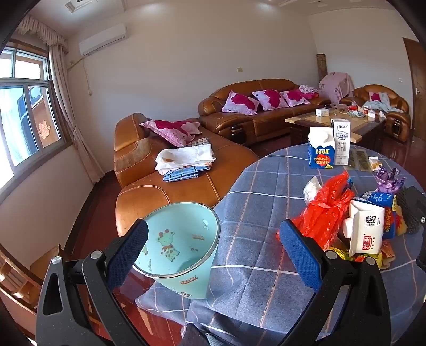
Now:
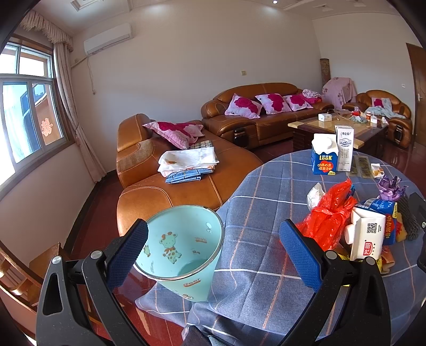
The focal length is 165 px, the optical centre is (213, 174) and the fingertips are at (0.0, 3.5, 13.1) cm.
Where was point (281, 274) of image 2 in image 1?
[278, 269]
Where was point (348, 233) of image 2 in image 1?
[346, 227]
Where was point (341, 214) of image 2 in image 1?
[338, 207]
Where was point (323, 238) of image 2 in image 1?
[320, 232]
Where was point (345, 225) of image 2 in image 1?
[343, 219]
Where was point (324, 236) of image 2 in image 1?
[321, 230]
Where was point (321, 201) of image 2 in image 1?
[317, 194]
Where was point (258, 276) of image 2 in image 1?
[254, 272]
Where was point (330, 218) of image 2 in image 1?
[327, 212]
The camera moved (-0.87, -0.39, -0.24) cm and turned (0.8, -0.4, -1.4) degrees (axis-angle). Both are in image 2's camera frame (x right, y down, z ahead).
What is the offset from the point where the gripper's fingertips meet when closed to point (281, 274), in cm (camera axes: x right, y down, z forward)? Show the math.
In image 1: (278, 269)
Lens distortion: too large to triangulate
Estimated depth ≈ 19.2 cm
Right of the camera ≈ 9.9 cm
Down from the camera ≈ 14.4 cm
From the fingertips = (right, down, depth) − fingertips = (9.9, 14.4, 19.2) − (0.0, 3.5, 13.1) = (9.9, 10.9, 6.1) cm
Is that point where the fingertips would close? no
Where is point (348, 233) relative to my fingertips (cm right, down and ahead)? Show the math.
In image 1: (346, 227)
Lens distortion: too large to triangulate
Estimated depth ≈ 16.5 cm
Right of the camera ≈ 19.3 cm
Down from the camera ≈ 8.4 cm
From the fingertips = (right, down, depth) − fingertips = (19.3, 8.4, 16.5) − (0.0, 3.5, 13.1) = (19.3, 4.9, 3.4) cm
Is that point where the fingertips would close? no
